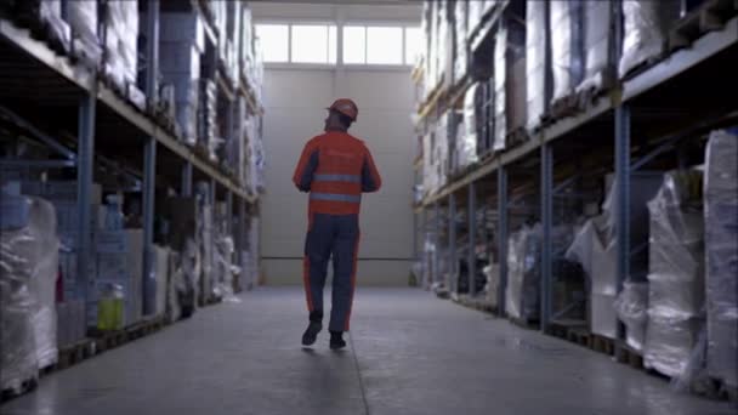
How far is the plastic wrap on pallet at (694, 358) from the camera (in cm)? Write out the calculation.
Opposite edges: (707, 332), (672, 388)
Actual size ≈ 32.0 cm
Size in the image = sqrt((707 - 672)^2 + (388 - 332)^2) = 66 px
Focal length ≈ 820 px
Depth = focal length * actual size / size in the image = 820 * 32.0 / 66 = 397.6 cm
